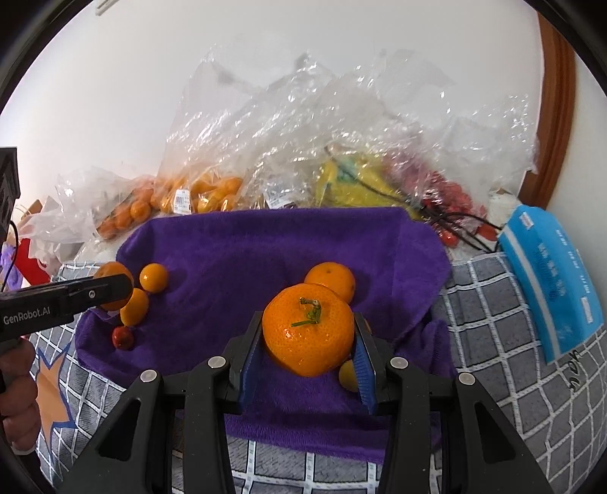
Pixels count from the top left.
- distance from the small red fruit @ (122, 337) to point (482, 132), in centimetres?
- I'd say 53.7cm.
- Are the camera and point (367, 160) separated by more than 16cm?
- yes
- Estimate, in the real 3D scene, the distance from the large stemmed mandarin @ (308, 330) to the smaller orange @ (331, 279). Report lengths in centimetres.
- Just about 9.1cm.
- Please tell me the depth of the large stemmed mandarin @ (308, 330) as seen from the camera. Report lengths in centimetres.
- About 9.0cm from the camera.
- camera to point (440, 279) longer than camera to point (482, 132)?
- no
